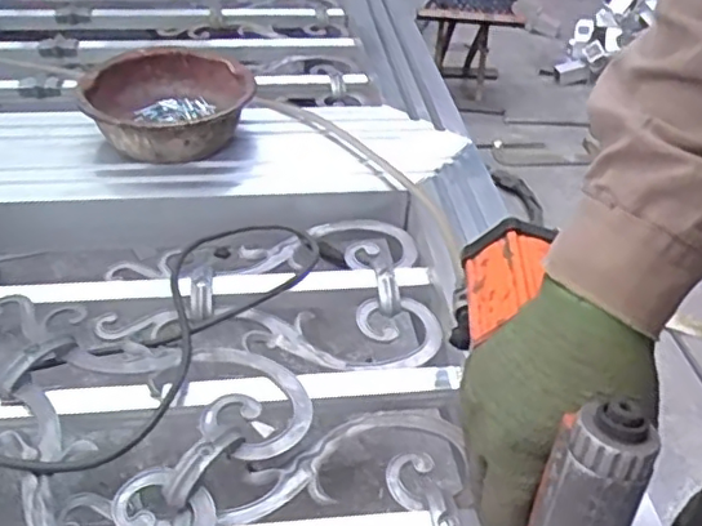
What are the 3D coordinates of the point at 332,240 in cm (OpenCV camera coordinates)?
(-2.1, -2.5, 80.7)

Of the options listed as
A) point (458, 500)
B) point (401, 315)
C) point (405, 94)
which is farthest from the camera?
point (405, 94)

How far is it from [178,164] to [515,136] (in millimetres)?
1444

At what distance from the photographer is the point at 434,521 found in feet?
1.725

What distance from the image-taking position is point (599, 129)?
0.391 metres

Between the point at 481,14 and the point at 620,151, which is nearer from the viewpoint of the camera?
the point at 620,151

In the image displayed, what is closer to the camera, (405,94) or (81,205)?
(81,205)

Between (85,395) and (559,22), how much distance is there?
2441 mm

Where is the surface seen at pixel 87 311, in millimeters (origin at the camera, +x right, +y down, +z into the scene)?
(-246, 45, 683)

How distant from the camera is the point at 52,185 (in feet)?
2.628

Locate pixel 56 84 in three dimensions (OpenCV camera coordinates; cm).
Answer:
(-41.6, -25.2, 103.3)

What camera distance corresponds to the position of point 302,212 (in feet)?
2.652

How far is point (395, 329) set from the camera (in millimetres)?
703

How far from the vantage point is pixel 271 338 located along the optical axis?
2.225 feet

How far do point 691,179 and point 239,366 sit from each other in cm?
40.4

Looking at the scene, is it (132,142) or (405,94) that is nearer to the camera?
(132,142)

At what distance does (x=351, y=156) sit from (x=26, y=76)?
0.517 m

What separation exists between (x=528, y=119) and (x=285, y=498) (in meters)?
1.798

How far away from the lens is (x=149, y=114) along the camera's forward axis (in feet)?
2.989

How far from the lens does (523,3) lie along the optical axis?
2.581 meters

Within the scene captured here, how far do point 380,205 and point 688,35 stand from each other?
49.6 centimetres

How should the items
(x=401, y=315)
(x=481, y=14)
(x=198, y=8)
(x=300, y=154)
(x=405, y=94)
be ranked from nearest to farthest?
(x=401, y=315), (x=300, y=154), (x=405, y=94), (x=198, y=8), (x=481, y=14)

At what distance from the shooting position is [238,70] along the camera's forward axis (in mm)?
858
